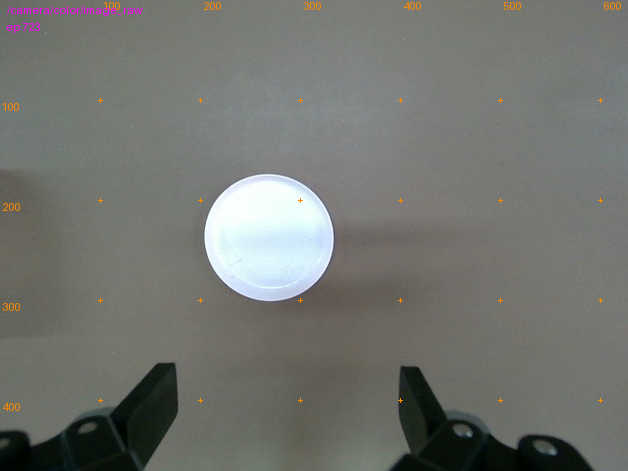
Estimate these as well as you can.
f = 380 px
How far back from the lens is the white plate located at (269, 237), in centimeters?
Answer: 56.0
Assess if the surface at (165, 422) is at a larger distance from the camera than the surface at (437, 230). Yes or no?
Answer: no
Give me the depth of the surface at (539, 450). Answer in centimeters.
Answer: 9.4
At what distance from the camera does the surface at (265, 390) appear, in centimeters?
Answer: 60.6
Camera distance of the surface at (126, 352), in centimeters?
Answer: 59.6
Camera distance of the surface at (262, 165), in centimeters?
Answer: 54.5
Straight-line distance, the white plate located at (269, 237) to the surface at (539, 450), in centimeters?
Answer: 48.5
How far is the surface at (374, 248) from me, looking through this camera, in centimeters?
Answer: 56.6
